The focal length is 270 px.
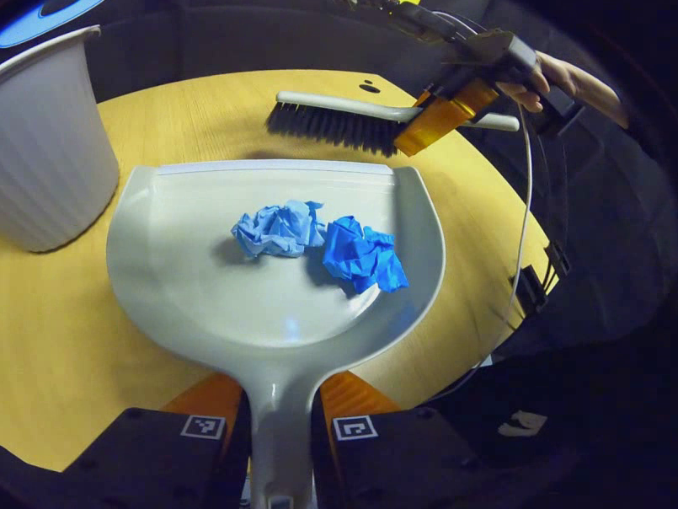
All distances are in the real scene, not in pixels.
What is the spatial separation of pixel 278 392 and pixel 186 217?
0.396 feet

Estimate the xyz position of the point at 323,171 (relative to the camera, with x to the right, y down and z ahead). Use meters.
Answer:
(-0.008, -0.059, 0.163)

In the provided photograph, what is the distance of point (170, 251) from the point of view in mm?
132

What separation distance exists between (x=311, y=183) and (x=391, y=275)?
0.08 meters

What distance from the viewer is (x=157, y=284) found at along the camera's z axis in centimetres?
12.2

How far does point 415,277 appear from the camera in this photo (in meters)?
0.15

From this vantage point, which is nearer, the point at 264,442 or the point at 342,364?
the point at 264,442

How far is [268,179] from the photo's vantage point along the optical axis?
0.510 ft

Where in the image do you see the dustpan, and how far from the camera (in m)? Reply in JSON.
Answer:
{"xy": [211, 293], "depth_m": 0.133}

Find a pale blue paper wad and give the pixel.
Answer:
(278, 229)

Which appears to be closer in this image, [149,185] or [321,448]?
[321,448]

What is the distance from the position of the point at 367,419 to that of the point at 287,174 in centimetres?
15.1

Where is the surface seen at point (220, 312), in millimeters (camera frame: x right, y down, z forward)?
(-63, 36, 131)

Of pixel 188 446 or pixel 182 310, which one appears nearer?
pixel 188 446

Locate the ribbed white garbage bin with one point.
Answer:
(23, 146)

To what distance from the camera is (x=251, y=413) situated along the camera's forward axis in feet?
0.28

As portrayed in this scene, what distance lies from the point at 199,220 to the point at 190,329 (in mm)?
72

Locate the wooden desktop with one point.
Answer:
(18, 327)

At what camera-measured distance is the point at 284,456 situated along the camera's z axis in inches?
2.93

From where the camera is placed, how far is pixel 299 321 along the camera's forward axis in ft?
0.46

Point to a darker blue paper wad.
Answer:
(361,256)

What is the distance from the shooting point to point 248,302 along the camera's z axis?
0.450 feet

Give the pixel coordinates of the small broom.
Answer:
(347, 117)
